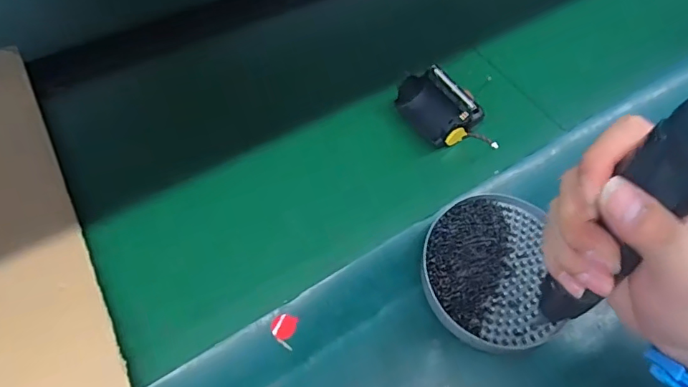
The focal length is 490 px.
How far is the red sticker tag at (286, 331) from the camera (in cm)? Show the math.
Edges: (290, 314), (282, 346)
True size ≈ 2.2 cm
Size in the image = √((290 - 282)² + (346 - 314)²) = 33 px
Distance from the camera = focal length · true size / size in the image = 490 · 2.2 / 33 = 32.7 cm
